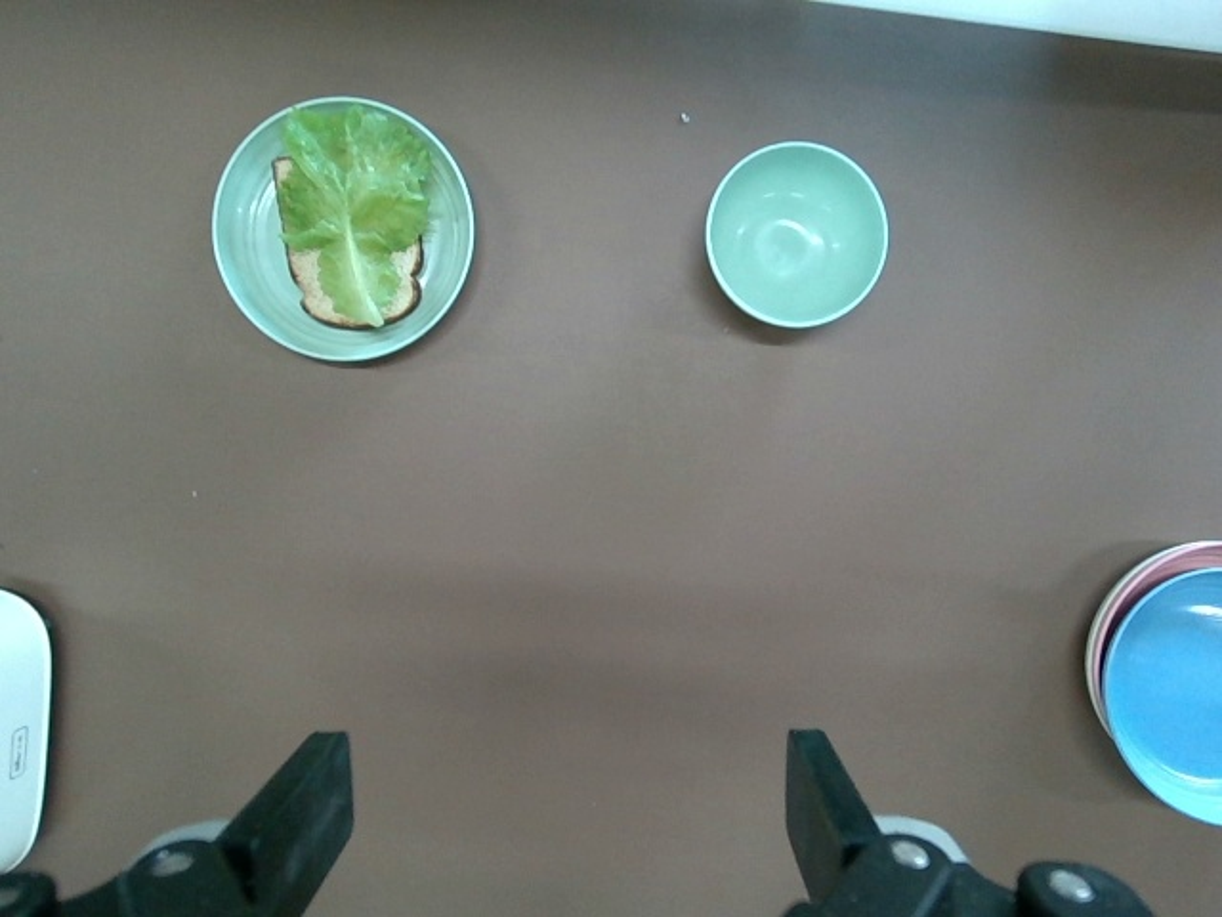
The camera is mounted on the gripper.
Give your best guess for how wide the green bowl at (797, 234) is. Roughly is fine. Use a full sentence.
The real-world width of the green bowl at (797, 234) is close to 14 centimeters.
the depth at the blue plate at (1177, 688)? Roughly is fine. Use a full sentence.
From where the picture was taken, the blue plate at (1177, 688) is about 59 centimeters away.
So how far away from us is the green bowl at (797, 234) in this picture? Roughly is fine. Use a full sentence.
The picture puts the green bowl at (797, 234) at a depth of 57 centimeters.
